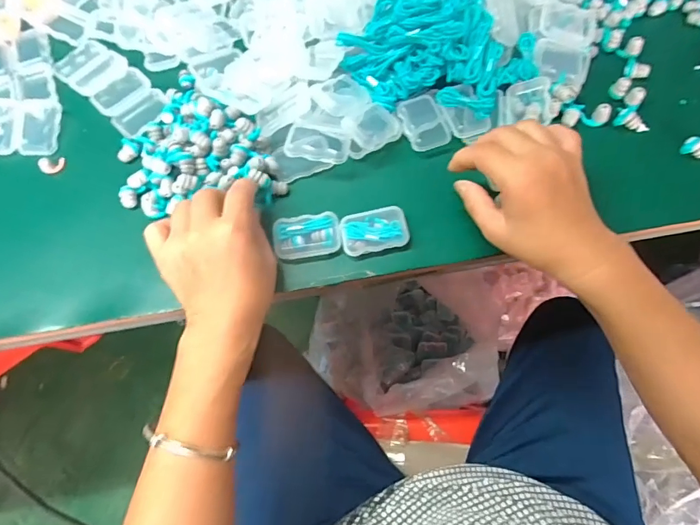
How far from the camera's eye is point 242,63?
40.9cm

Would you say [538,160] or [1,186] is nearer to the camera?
[538,160]

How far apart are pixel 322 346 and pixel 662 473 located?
57.7 cm

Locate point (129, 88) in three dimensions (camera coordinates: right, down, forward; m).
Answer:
(-0.225, -0.178, 0.448)

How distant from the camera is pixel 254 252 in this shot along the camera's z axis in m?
0.32

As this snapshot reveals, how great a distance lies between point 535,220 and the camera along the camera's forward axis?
291 mm

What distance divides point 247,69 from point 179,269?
0.21 meters

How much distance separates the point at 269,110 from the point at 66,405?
3.408 feet

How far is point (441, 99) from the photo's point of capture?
0.39 m

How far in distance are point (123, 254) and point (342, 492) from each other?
0.32m

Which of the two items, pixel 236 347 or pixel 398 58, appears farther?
pixel 398 58

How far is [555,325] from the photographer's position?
1.894 feet

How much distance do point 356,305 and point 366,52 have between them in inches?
20.91

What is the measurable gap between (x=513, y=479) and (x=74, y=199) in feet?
1.58

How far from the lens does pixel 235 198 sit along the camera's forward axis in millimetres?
324

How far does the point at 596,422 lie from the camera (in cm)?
49.7

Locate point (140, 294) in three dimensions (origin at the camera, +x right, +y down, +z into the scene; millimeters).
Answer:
(-177, 27, 371)

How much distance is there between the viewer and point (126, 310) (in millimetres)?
368

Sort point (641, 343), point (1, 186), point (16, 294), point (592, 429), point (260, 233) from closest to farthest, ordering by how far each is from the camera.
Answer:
point (641, 343) → point (260, 233) → point (16, 294) → point (1, 186) → point (592, 429)

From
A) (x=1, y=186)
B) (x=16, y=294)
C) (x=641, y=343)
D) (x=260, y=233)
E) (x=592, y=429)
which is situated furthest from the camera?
(x=592, y=429)

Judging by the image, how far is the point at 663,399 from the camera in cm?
28.6

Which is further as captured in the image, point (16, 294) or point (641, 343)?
point (16, 294)

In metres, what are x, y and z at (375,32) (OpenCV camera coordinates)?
(0.024, -0.216, 0.406)
